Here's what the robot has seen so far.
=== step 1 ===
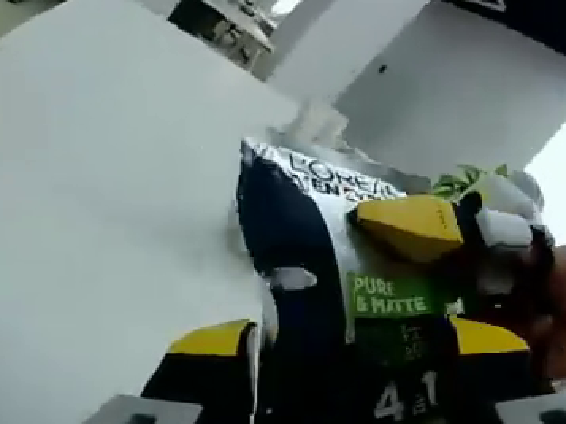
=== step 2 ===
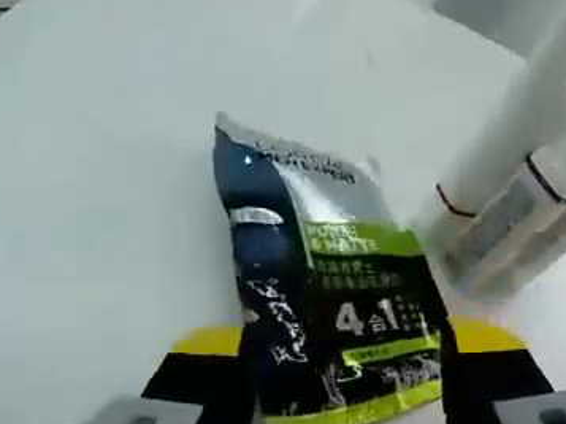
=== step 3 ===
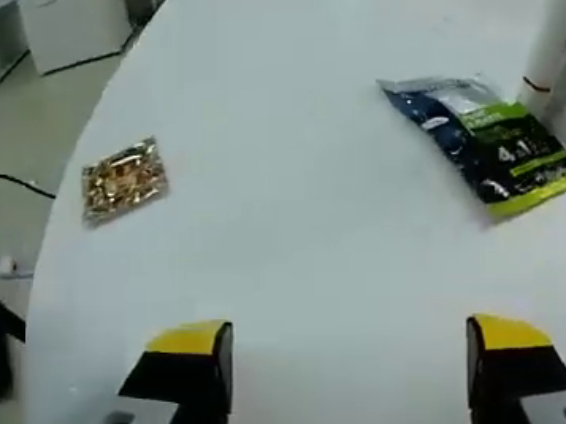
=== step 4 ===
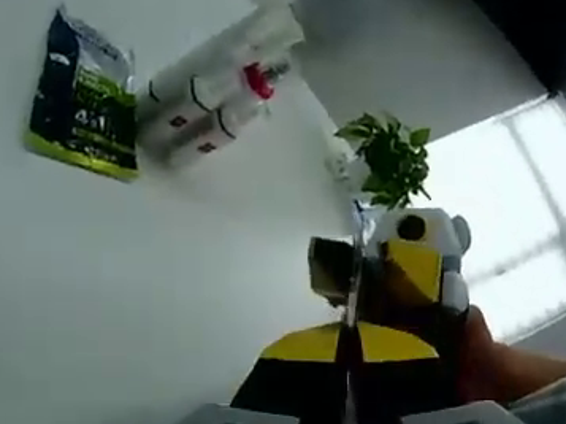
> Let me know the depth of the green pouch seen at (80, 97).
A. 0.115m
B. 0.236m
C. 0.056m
B
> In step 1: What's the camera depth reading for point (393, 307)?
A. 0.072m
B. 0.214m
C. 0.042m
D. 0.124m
D
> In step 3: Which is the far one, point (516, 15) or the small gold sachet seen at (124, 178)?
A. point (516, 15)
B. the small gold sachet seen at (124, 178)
A
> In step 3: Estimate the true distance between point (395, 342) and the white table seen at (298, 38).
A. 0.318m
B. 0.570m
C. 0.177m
A
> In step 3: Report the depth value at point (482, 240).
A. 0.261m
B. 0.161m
B
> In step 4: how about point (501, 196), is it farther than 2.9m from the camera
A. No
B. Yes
A
